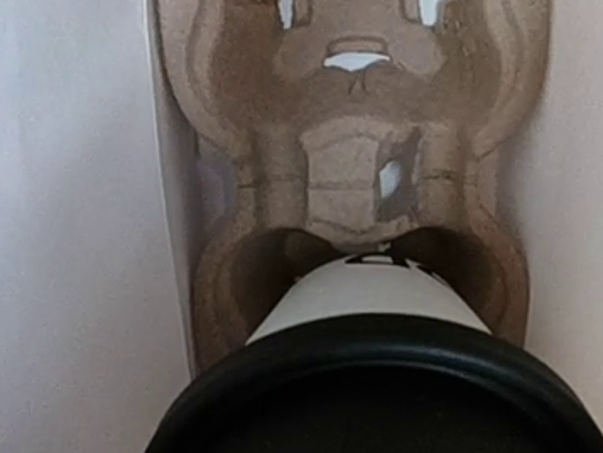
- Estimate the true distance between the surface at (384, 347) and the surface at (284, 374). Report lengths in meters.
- Roughly 0.015 meters.
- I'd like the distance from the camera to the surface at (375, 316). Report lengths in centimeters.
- Roughly 8.3 centimeters.
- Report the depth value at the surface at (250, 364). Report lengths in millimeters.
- Roughly 82 millimeters.
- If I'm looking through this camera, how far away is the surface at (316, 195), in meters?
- Roughly 0.180 meters.
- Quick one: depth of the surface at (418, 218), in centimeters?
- Roughly 17.8 centimeters.
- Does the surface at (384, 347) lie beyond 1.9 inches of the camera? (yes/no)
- Yes.
